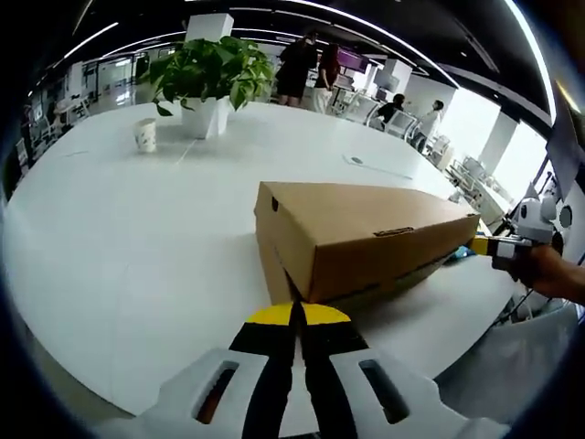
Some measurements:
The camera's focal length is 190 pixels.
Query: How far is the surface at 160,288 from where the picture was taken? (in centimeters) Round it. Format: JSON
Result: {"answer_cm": 18}
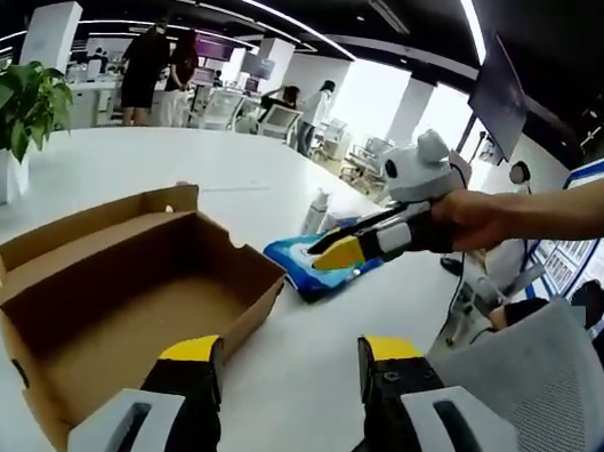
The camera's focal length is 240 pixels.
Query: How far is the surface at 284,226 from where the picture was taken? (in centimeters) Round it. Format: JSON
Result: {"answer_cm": 53}
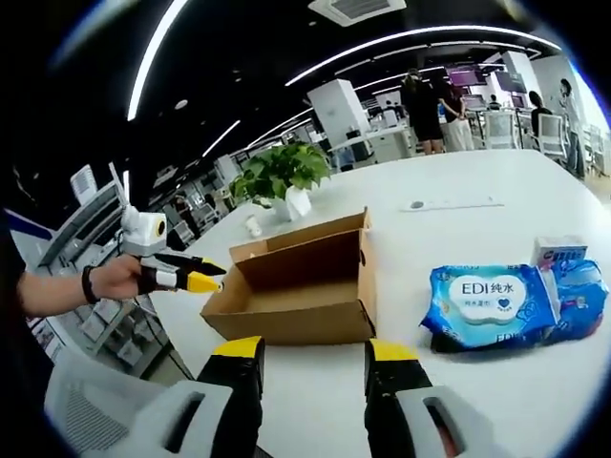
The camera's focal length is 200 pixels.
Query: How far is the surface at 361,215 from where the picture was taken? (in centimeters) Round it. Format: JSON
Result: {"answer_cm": 47}
